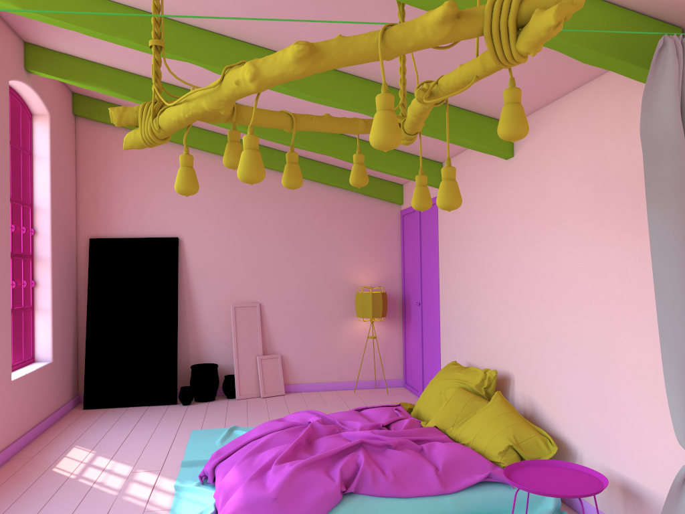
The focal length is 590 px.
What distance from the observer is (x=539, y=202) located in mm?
4620

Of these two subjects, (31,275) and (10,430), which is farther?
(31,275)

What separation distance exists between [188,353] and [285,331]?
136 cm

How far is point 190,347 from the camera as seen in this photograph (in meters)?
8.17

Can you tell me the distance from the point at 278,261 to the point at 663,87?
20.2 feet

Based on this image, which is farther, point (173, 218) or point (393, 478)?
point (173, 218)

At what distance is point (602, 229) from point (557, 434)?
5.23ft

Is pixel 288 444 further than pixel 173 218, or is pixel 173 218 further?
pixel 173 218

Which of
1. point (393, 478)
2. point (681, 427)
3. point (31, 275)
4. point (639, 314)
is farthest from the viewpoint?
point (31, 275)

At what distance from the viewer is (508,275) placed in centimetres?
519

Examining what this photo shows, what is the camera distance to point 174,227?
26.8ft

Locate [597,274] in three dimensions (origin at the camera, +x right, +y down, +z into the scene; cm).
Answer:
(167, 7, 387)

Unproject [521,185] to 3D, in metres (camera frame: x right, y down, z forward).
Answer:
(1.48, -0.65, 4.92)

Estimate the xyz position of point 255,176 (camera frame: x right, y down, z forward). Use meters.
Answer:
(-0.31, -0.31, 2.09)

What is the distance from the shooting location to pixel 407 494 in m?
3.96

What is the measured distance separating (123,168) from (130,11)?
3.82 m

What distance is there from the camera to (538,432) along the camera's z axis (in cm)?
438

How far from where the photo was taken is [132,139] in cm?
266

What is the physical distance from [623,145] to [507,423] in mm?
2136

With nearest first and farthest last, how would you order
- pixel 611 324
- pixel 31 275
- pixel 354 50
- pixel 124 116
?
1. pixel 354 50
2. pixel 124 116
3. pixel 611 324
4. pixel 31 275

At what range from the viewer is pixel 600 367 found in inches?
152

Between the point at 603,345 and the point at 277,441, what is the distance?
251cm

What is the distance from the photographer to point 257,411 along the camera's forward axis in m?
7.25
